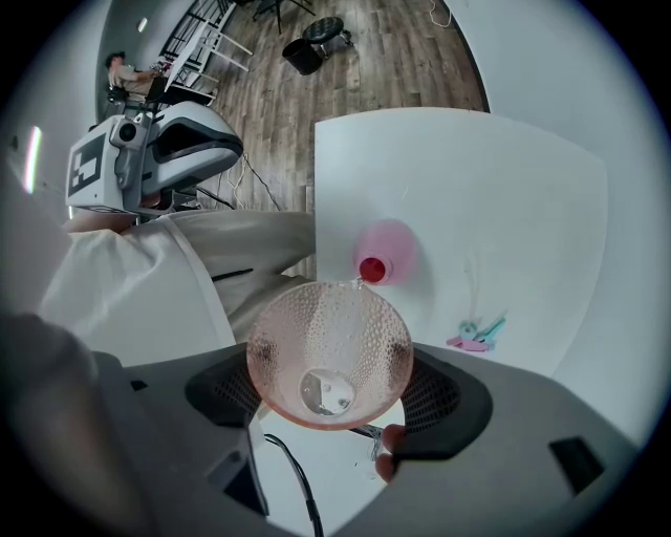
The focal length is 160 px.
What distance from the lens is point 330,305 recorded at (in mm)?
90

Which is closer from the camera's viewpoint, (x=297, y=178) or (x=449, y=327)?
(x=449, y=327)

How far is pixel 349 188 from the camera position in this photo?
26.0 centimetres

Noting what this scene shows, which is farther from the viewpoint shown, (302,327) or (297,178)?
(297,178)

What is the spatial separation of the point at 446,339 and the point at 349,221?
11.32 inches

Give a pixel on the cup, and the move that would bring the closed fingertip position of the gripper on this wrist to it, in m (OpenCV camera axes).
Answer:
(330,351), offset (0.006, -0.004, -0.021)

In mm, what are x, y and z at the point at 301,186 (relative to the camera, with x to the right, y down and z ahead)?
(-245, -631, 1154)

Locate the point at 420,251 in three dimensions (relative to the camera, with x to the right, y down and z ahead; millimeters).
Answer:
(142, -25, 237)

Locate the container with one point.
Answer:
(383,253)

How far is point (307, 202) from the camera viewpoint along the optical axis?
116.8 centimetres

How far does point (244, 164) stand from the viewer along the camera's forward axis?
1346 mm

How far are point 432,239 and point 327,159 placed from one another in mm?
229

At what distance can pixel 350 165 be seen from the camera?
0.811 feet

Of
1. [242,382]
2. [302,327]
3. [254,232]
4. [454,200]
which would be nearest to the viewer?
[242,382]

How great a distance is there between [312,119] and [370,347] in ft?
4.89

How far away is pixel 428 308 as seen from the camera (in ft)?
0.83

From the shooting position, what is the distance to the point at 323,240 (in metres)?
0.31

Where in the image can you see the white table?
(503, 179)

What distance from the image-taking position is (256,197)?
138.1 cm

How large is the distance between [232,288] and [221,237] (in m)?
0.11
